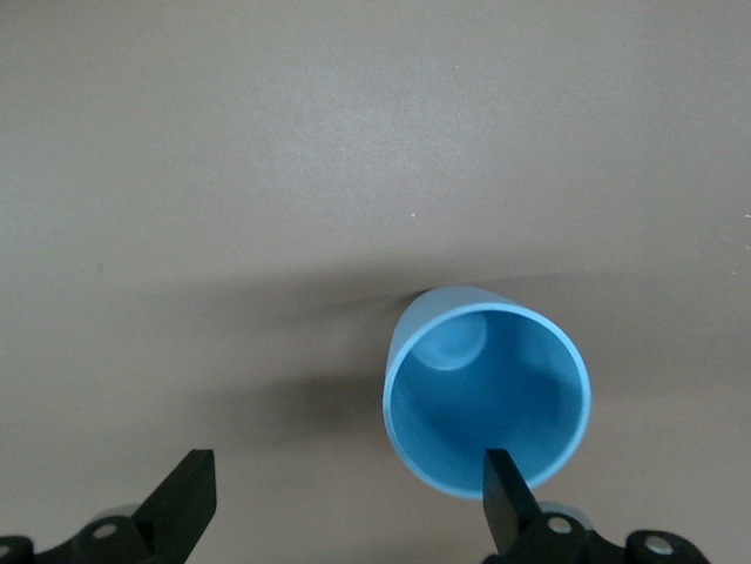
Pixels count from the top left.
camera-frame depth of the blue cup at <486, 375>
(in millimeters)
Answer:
261 millimeters
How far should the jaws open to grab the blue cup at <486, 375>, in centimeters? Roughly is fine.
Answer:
8 centimeters
